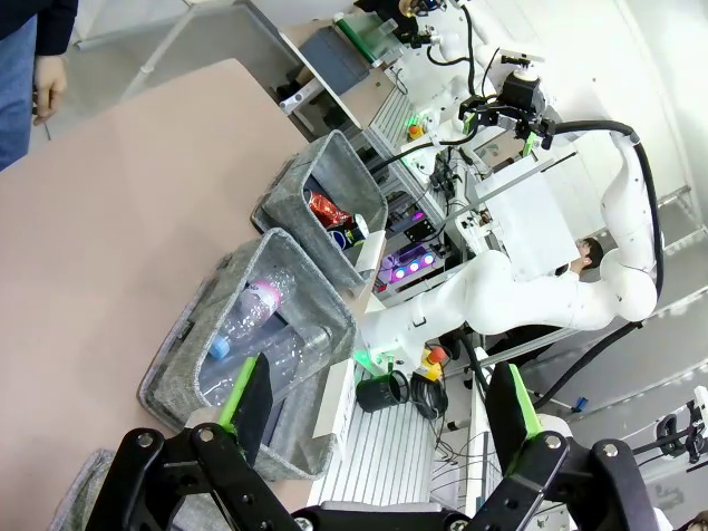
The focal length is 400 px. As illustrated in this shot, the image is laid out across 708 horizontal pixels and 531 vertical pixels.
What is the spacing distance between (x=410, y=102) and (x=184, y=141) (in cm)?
207.9

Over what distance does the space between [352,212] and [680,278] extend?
288.1 centimetres

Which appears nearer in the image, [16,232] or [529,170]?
[16,232]

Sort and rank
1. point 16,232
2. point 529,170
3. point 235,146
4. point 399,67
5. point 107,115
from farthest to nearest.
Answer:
point 399,67, point 529,170, point 235,146, point 107,115, point 16,232

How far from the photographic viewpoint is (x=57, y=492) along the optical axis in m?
0.25

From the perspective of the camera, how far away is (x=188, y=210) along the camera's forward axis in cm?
56.1

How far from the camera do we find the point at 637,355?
2245 millimetres

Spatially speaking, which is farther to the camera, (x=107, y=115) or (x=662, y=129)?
(x=662, y=129)

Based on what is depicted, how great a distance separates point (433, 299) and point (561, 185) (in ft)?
9.34

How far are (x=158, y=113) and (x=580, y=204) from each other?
346.9 cm

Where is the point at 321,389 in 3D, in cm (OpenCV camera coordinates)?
(-4.8, 18.3, 57.3)

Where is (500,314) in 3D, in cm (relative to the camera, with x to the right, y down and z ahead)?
(30.0, 9.8, 78.3)

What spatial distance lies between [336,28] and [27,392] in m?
1.53

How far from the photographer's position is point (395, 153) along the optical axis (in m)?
1.58

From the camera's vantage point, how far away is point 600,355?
8.126 feet

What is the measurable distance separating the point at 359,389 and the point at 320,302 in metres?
0.37

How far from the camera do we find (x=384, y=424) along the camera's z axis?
2.940ft

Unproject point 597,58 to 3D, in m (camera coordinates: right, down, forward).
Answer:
(1.844, -1.617, 2.410)

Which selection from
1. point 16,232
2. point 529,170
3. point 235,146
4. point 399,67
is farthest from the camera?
point 399,67

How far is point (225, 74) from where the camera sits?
0.78 m

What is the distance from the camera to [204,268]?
53.8 cm

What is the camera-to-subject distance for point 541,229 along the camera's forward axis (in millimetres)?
1743

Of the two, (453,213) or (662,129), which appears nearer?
(453,213)
